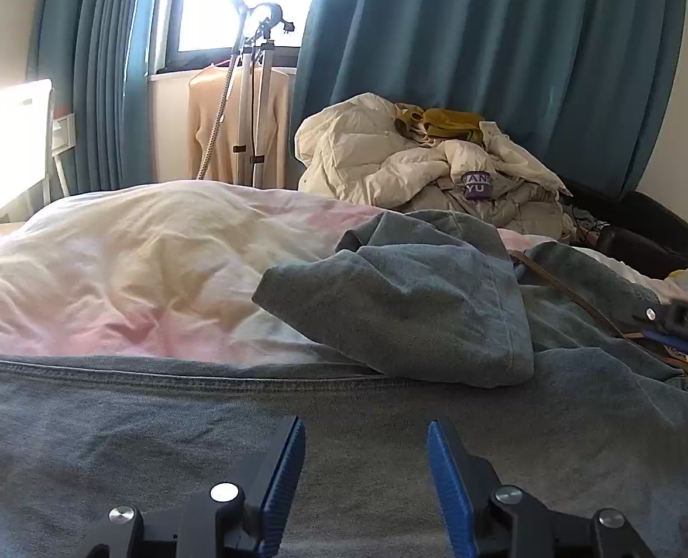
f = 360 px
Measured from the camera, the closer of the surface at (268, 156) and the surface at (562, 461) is the surface at (562, 461).
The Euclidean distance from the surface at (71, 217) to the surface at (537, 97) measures 1.6 m.
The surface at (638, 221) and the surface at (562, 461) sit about 1.7 m from each other.
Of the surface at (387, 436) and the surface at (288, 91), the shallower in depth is the surface at (387, 436).
